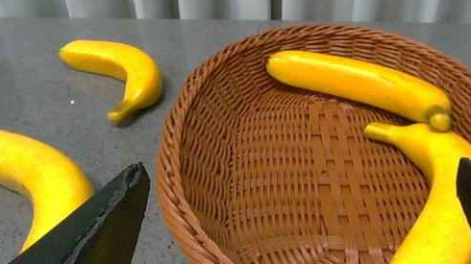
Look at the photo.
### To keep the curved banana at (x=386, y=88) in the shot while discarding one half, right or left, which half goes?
left

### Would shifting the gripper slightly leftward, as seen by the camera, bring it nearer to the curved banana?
no

